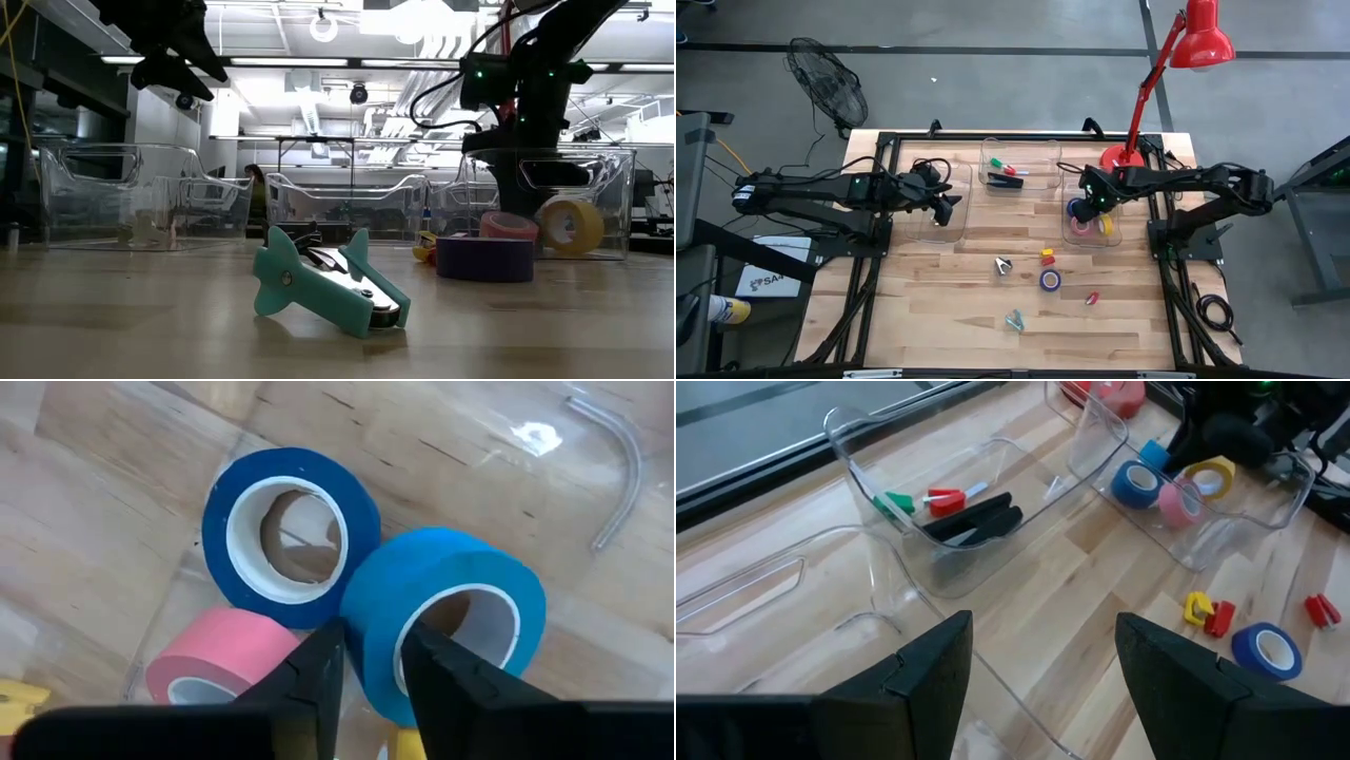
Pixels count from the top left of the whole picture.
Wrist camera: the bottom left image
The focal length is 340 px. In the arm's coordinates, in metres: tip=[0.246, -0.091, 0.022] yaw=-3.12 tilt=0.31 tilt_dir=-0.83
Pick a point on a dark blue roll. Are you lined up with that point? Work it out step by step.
Dark blue roll: at (290, 539)
Where the gripper would land: (376, 630)
Gap right in the picture ~ -0.039 m
Gap up in the picture ~ 0.028 m
Picture right, in the arm's axes = (cos(yaw), sin(yaw)) = (cos(-3.12), sin(-3.12)) = (-1.000, -0.022)
Picture up, in the arm's axes = (-sin(yaw), cos(yaw)) = (0.022, -1.000)
Move = gap right * picture right + gap up * picture up = -0.039 * (-1.000, -0.022) + 0.028 * (0.022, -1.000) = (0.040, -0.027) m
New position = tip + move = (0.246, -0.091) + (0.040, -0.027) = (0.286, -0.118) m
Distance to move = sqrt(0.040**2 + (-0.027)**2) = 0.048 m
Lined up (within 0.02 m)? 0.048 >= 0.02, so no
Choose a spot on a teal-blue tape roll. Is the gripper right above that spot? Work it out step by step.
Teal-blue tape roll: at (443, 581)
Where the gripper would land: (376, 630)
Gap right in the picture ~ 0.018 m
Gap up in the picture ~ 0.019 m
Picture right, in the arm's axes = (cos(yaw), sin(yaw)) = (cos(-3.12), sin(-3.12)) = (-1.000, -0.022)
Picture up, in the arm's axes = (-sin(yaw), cos(yaw)) = (0.022, -1.000)
Move = gap right * picture right + gap up * picture up = 0.018 * (-1.000, -0.022) + 0.019 * (0.022, -1.000) = (-0.018, -0.019) m
New position = tip + move = (0.246, -0.091) + (-0.018, -0.019) = (0.228, -0.110) m
Distance to move = sqrt((-0.018)**2 + (-0.019)**2) = 0.026 m
Lined up (within 0.02 m)? 0.026 >= 0.02, so no
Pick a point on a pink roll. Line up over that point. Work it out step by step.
Pink roll: at (216, 656)
Where the gripper would land: (376, 630)
Gap right in the picture ~ -0.047 m
Gap up in the picture ~ -0.006 m
Picture right, in the arm's axes = (cos(yaw), sin(yaw)) = (cos(-3.12), sin(-3.12)) = (-1.000, -0.022)
Picture up, in the arm's axes = (-sin(yaw), cos(yaw)) = (0.022, -1.000)
Move = gap right * picture right + gap up * picture up = -0.047 * (-1.000, -0.022) + (-0.006) * (0.022, -1.000) = (0.047, 0.007) m
New position = tip + move = (0.246, -0.091) + (0.047, 0.007) = (0.293, -0.084) m
Distance to move = sqrt(0.047**2 + 0.007**2) = 0.048 m
Lined up before moving (within 0.02 m)? 0.048 >= 0.02, so no
